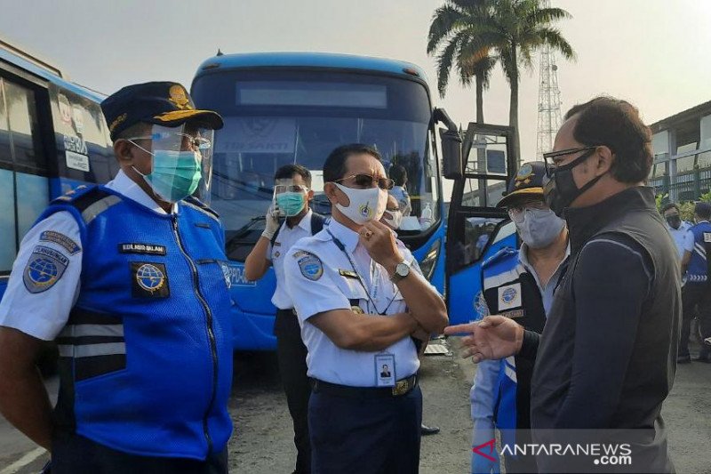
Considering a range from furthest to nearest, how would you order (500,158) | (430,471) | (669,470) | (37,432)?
(500,158) > (430,471) > (37,432) > (669,470)

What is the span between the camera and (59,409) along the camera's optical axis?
5.64 ft

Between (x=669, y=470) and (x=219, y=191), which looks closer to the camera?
(x=669, y=470)

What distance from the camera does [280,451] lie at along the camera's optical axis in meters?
4.29

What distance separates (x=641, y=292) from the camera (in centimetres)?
134

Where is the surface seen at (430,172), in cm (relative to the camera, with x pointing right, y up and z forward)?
(78, 66, 621)

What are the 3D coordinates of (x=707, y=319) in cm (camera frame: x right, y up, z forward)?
(433, -102, 739)

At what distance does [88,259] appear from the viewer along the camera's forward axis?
170cm

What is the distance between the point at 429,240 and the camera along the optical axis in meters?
6.07

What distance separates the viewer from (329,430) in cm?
216

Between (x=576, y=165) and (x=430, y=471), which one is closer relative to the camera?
(x=576, y=165)

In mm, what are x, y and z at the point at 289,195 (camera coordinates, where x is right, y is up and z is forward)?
(-434, 274, 3926)

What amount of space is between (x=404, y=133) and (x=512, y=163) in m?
1.24

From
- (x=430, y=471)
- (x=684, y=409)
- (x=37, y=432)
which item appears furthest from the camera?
(x=684, y=409)

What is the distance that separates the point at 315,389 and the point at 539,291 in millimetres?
995

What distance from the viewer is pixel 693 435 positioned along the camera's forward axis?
15.3ft

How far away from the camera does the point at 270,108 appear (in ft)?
19.2

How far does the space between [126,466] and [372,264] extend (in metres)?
1.13

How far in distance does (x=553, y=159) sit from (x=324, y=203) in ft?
12.7

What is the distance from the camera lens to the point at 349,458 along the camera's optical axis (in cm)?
212

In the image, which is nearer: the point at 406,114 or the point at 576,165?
the point at 576,165

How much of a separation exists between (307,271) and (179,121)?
698 millimetres

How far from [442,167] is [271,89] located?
1.88m
